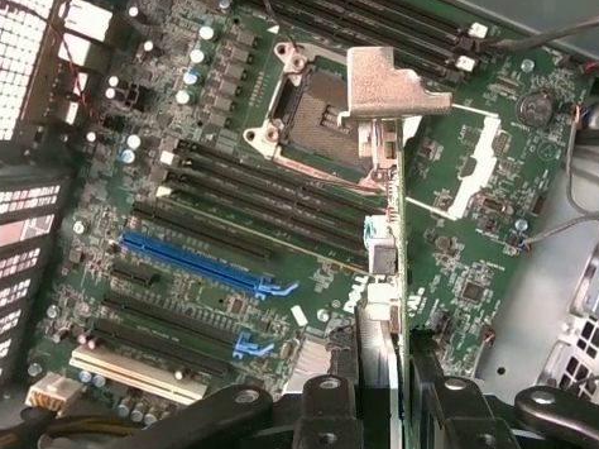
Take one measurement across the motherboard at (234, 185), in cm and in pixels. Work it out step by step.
Real size ≈ 29.1 cm
Opposite edges: (77, 128), (510, 285)
Size in the image = √((510 - 77)² + (285 - 128)²) = 461 px
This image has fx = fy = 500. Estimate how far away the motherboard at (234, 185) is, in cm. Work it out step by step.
Depth = focal length · real size / size in the image = 500 · 29.1 / 461 = 31.6 cm
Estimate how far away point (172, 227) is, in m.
0.311
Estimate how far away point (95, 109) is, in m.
0.302
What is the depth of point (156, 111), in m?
0.307
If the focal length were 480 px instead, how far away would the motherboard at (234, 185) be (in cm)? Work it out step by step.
Depth = focal length · real size / size in the image = 480 · 29.1 / 461 = 30.3 cm
